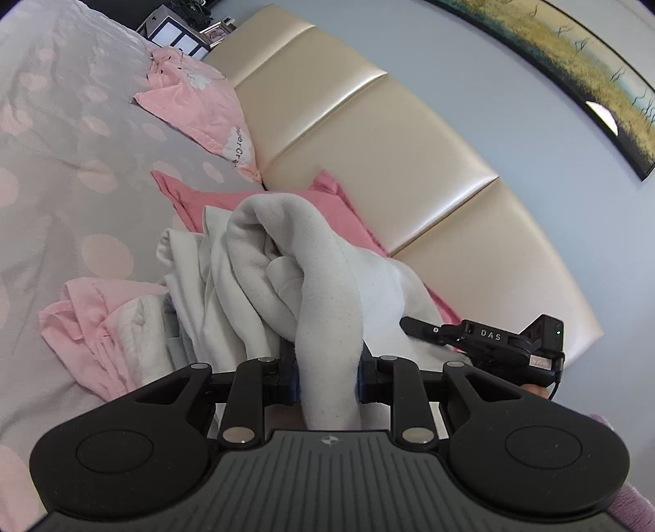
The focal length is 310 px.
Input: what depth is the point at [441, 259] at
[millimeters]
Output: It's roughly 677 millimeters from the lens.
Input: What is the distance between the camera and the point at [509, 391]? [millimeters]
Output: Depth: 74 millimeters.
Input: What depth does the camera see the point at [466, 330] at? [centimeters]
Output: That's 28.2 centimeters.
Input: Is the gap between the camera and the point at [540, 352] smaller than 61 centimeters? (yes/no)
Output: Yes.
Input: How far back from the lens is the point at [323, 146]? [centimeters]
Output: Estimated at 83.7 centimeters.
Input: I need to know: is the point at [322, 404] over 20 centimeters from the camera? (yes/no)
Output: No.
